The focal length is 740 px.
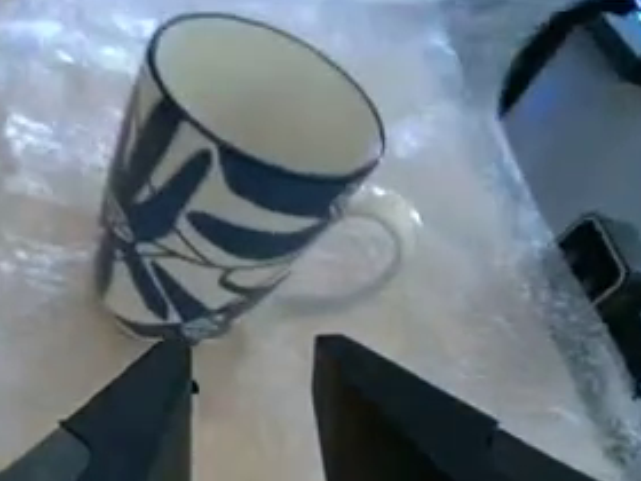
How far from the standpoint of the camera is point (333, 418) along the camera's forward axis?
0.310 ft

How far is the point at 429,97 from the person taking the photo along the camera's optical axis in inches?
20.15

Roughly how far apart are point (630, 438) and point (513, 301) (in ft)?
0.26

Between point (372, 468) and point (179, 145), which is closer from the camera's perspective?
point (372, 468)

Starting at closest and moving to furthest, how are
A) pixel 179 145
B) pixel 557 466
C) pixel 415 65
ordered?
pixel 557 466 < pixel 179 145 < pixel 415 65

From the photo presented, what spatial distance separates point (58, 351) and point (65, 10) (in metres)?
0.24

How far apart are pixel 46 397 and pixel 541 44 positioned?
0.69m

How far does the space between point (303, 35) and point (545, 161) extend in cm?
183.6

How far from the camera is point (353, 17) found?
0.55 meters

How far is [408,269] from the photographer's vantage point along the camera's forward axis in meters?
0.38

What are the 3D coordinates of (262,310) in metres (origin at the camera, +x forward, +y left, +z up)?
(0.319, 0.026, -0.030)

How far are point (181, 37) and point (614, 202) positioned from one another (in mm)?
2149

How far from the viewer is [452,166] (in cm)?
46.1

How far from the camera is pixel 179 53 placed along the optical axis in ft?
0.79

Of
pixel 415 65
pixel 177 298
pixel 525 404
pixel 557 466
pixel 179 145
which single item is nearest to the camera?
pixel 557 466

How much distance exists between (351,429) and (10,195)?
0.26 metres

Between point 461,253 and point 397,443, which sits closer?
point 397,443

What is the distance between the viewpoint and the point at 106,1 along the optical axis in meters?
0.44

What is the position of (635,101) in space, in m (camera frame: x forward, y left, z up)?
(2.781, -1.044, 0.471)

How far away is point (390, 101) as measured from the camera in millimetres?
487

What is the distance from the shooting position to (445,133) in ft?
1.59

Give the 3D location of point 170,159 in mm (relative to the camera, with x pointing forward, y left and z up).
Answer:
(223, 46, 25)

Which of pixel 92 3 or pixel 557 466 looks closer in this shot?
pixel 557 466
